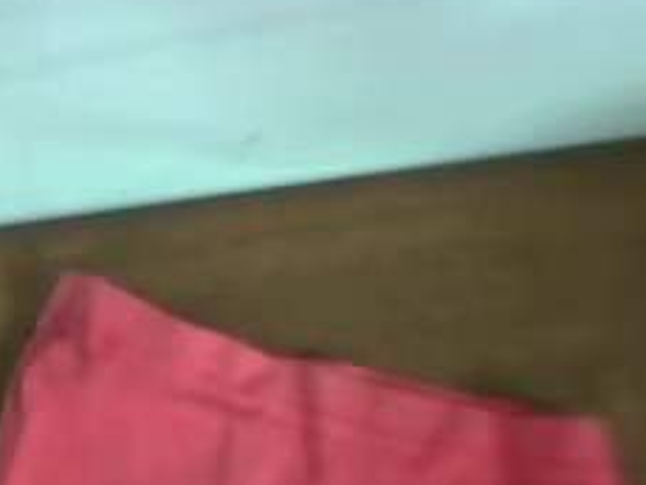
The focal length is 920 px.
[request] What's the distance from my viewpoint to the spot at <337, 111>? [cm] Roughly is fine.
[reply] Approximately 27 cm.
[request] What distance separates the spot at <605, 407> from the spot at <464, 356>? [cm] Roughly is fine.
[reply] Approximately 5 cm.
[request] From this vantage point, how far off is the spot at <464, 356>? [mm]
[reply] Approximately 300 mm.
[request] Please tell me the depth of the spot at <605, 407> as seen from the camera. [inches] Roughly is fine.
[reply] Approximately 12 in.
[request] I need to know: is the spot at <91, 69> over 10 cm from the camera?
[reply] Yep.
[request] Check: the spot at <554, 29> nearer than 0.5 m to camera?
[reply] Yep.
